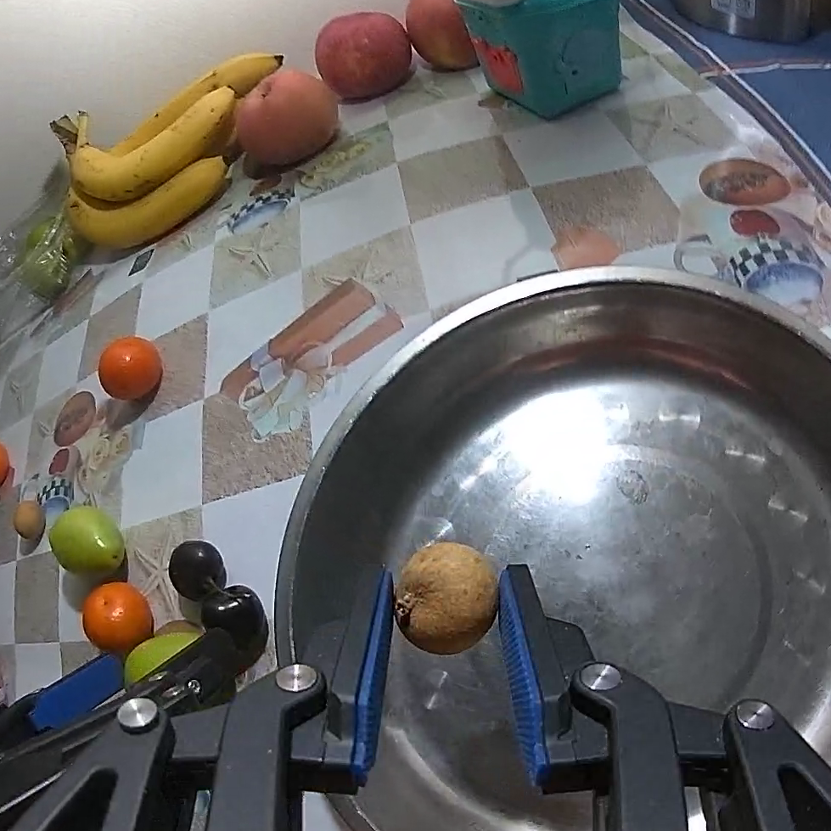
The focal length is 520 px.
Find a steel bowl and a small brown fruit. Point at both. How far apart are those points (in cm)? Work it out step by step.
Steel bowl: at (782, 542), depth: about 15.8 cm
Small brown fruit: at (446, 609), depth: about 11.6 cm
Offset across the image: about 12.4 cm
Depth offset = 15.8 - 11.6 = 4.2 cm
Distance = sqrt(offset across the image^2 + depth offset^2) = sqrt(12.4^2 + 4.2^2) = 13.1 cm
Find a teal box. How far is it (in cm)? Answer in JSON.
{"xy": [547, 46], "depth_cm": 21.9}
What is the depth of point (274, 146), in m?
0.298
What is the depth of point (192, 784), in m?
0.062
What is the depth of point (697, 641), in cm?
15.7
